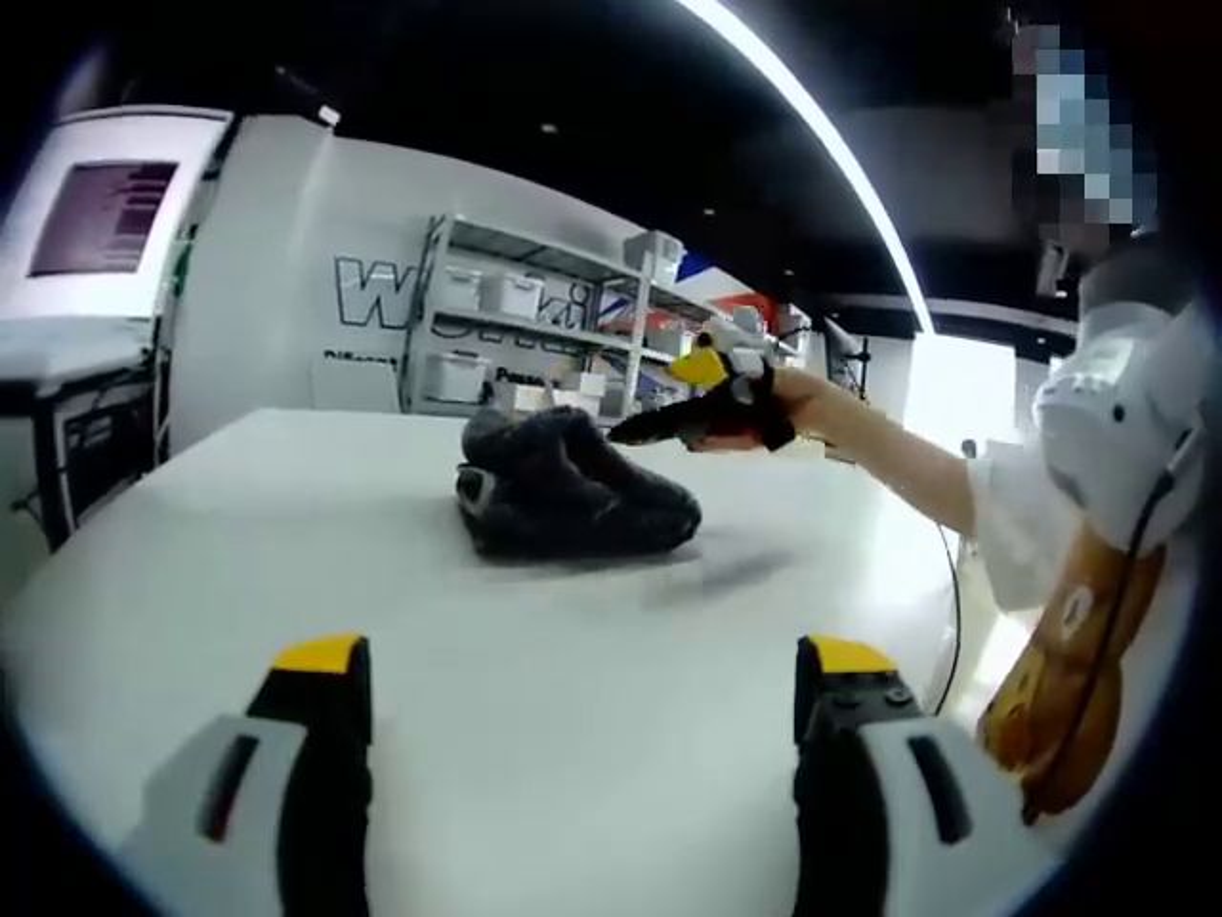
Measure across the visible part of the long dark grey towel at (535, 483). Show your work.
True span ≈ 17.0 cm
Edges: (457, 486), (667, 480)
Apparent span = √((667 - 457)² + (486 - 480)²) = 210 px
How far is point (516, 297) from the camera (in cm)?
261.5
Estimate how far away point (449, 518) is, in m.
0.339
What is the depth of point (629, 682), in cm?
16.4
